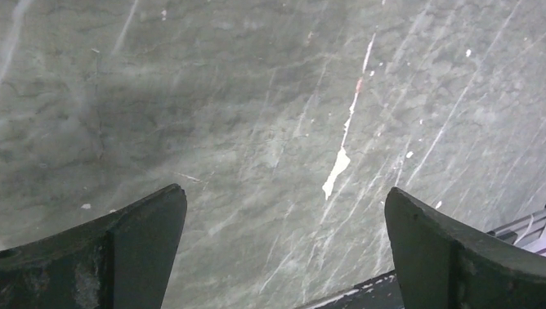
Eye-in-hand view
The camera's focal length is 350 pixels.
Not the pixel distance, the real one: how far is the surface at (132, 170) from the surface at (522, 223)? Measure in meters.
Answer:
Around 0.653 m, point to point.
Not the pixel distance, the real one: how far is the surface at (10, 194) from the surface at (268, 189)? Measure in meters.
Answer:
Around 0.124 m, point to point.
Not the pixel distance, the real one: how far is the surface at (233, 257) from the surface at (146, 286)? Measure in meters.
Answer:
Around 0.111 m, point to point.
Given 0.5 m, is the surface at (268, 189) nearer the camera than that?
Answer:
yep
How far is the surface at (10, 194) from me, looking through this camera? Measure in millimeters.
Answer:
Maybe 143 mm.
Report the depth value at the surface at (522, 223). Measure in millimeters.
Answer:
Approximately 577 mm.
